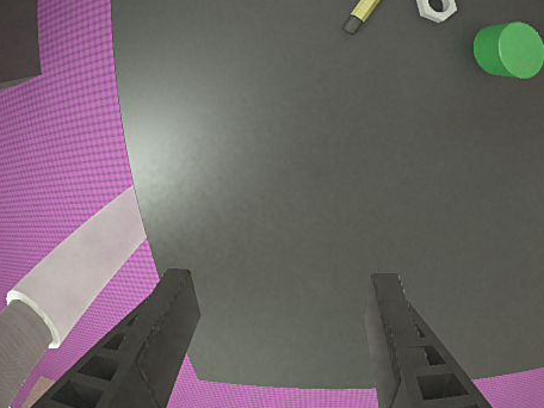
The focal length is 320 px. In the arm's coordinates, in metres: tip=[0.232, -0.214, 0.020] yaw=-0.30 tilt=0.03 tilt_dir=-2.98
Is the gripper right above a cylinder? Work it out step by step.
Cylinder: pixel (510, 50)
Spot straight below the gripper: (303, 174)
Offset right in the picture ≈ 0.107 m
Offset up in the picture ≈ 0.087 m
Picture right, in the arm's axes = (cos(yaw), sin(yaw)) = (cos(-0.30), sin(-0.30)) = (0.955, -0.296)
Picture up, in the arm's axes = (-sin(yaw), cos(yaw)) = (0.296, 0.955)
Move = offset right · picture right + offset up · picture up = 0.107 · (0.955, -0.296) + 0.087 · (0.296, 0.955) = (0.128, 0.051) m
Goal = tip + move = (0.232, -0.214) + (0.128, 0.051) = (0.360, -0.163) m
Length of the move = √(0.128² + 0.051²) = 0.138 m
Lined up (within 0.02 m)? 0.138 ≥ 0.02, so no
